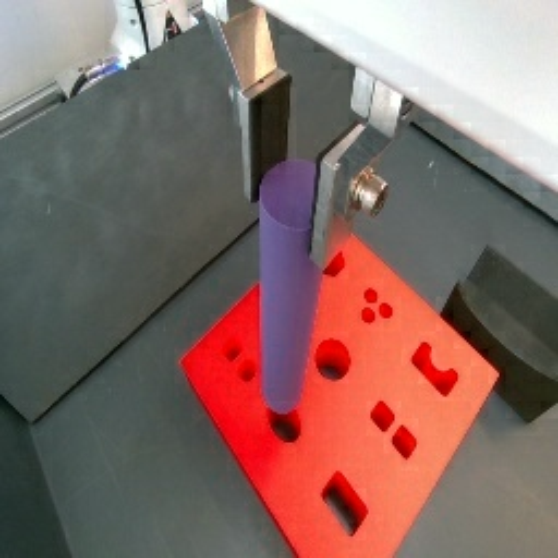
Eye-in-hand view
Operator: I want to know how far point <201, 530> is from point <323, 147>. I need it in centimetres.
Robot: 43.8 cm
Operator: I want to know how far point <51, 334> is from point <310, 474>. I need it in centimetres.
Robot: 30.7 cm
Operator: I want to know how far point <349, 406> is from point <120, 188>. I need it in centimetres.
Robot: 31.9 cm
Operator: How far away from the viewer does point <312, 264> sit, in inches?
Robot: 6.3 in
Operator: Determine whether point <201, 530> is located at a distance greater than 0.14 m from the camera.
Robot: Yes
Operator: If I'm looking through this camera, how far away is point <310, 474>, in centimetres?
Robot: 30.2 cm
